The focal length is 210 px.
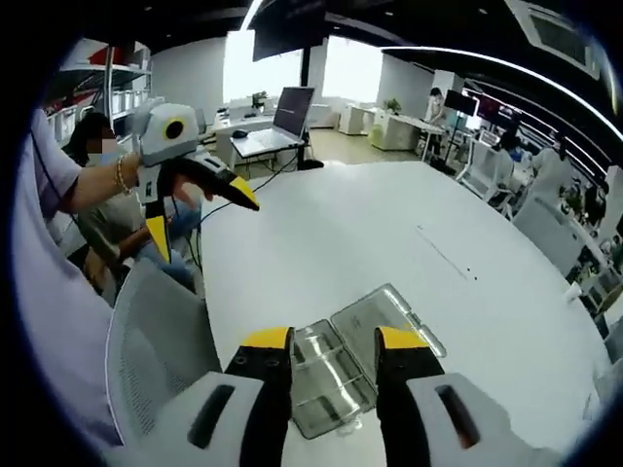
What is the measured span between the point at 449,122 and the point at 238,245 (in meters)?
4.357

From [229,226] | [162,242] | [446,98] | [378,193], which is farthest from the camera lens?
[446,98]

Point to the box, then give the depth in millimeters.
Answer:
(325, 383), 259 millimeters

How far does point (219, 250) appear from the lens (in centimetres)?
45.1

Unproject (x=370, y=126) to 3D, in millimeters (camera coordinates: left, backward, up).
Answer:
(-1012, -4191, 2563)

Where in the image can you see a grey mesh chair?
(156, 341)

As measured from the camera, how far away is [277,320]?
0.339 metres

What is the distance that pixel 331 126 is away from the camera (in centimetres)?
465.6

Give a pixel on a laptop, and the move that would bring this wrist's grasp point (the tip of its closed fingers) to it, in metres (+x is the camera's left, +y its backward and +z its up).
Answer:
(291, 113), offset (0.172, -0.681, 0.625)

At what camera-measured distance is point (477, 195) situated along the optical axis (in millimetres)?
1624

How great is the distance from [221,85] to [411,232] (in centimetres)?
443.7

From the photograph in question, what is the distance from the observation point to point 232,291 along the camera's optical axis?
14.65 inches

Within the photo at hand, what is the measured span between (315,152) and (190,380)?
3.498 meters

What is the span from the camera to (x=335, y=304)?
0.377 meters

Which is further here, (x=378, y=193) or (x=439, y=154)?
(x=439, y=154)

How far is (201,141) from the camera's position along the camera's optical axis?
2721 millimetres

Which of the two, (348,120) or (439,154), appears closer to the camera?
(439,154)

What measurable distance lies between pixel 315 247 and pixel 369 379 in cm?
32.2

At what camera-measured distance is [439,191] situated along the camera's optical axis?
82.9 centimetres

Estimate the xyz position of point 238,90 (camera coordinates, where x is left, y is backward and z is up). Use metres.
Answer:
(1.764, -3.077, 2.957)
